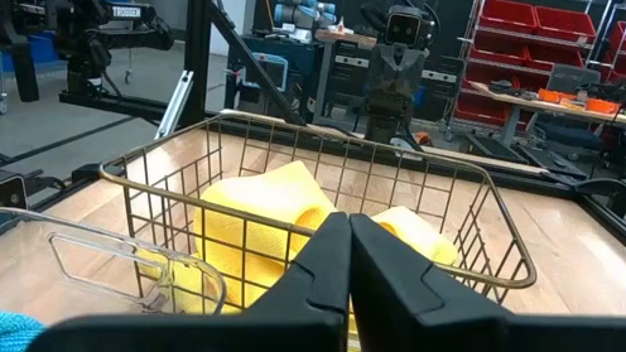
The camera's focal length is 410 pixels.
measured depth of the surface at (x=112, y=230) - 42.4 centimetres
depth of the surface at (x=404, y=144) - 82.5 centimetres
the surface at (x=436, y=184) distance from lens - 69.7 centimetres
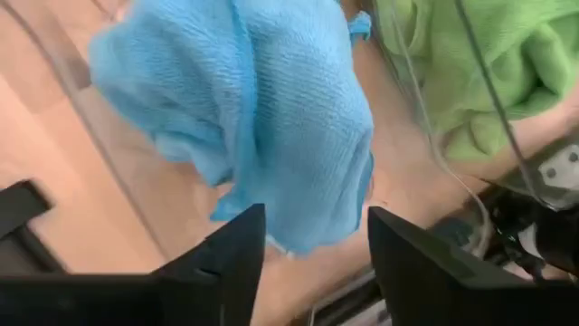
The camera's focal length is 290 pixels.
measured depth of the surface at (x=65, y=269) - 21.2 centimetres
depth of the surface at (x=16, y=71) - 19.0 centimetres
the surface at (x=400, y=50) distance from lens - 24.1 centimetres
